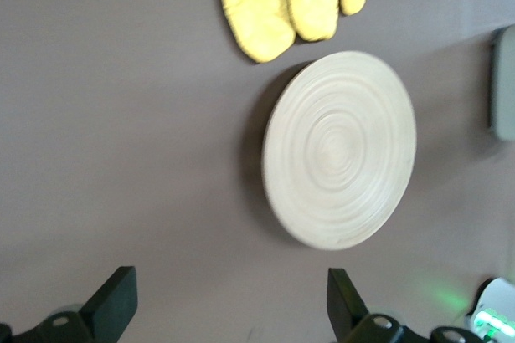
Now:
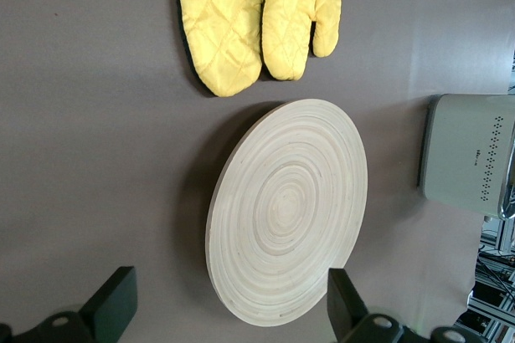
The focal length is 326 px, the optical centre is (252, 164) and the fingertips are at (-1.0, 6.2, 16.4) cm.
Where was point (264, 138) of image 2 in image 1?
[302, 91]
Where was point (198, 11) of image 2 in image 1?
out of view
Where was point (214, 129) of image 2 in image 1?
[262, 90]
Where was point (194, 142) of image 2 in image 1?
[246, 104]
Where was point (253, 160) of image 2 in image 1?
[295, 112]
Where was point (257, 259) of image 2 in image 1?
[313, 195]
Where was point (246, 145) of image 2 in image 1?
[286, 99]
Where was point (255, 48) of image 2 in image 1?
[287, 18]
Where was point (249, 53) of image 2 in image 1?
[282, 23]
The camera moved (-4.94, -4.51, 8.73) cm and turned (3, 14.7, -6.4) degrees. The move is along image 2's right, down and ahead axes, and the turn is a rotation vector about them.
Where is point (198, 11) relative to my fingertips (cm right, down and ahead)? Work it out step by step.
Same point in image 1: out of view, so can't triangulate
Depth by eye ≈ 30.4 cm
Right of the camera = (x - centre x) × depth / focal length = (198 - 252) × 30.4 / 326 = -5.0 cm
Down from the camera = (y - centre y) × depth / focal length = (11 - 164) × 30.4 / 326 = -14.3 cm
Offset = (right, down, depth) - fingertips = (-5.0, -14.3, 30.4) - (-1.0, 6.2, 16.4) = (-4.0, -20.5, 14.0) cm
Would the fingertips close on that exact spot? no
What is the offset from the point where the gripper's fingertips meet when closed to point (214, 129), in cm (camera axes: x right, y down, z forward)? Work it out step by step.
Same point in image 1: (262, 90)
Lens distortion: small
Without the rotation = (262, 90) rotated by (-3, -14.7, 6.4) degrees = (185, 103)
Disparity in x = 185 - 214 = -29 px
Pixels from centre = 185 - 252 = -67 px
Depth = (focal length × move right - pixels from centre × move ahead) / disparity = (326 × (-4.94) - (-67) × 8.73) / (-29) = (-1610.44 - (-584.91)) / (-29) = -1025.53 / (-29) = 35.4 cm
Right of the camera = (x - centre x) × depth / focal length = (214 - 252) × 35.4 / 326 = -4.1 cm
Down from the camera = (y - centre y) × depth / focal length = (129 - 164) × 35.4 / 326 = -3.8 cm
Offset = (right, down, depth) - fingertips = (-4.1, -3.8, 35.4) - (-1.0, 6.2, 16.4) = (-3.1, -10.0, 19.0) cm
Would the fingertips close on that exact spot? no
